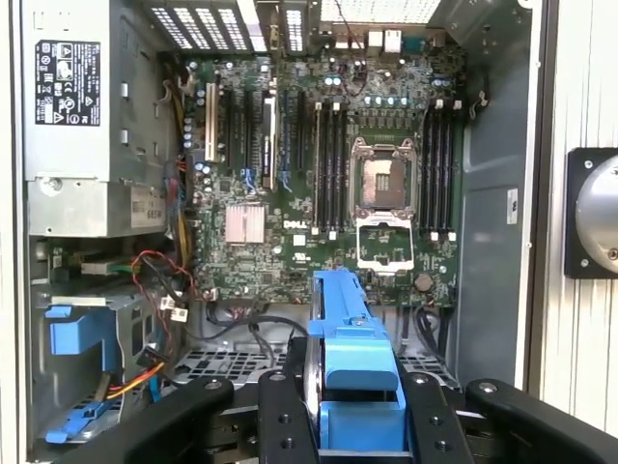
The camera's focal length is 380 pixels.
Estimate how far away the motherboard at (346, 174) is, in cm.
44.1
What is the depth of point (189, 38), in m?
0.401
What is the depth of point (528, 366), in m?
0.303
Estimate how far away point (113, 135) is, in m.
0.303
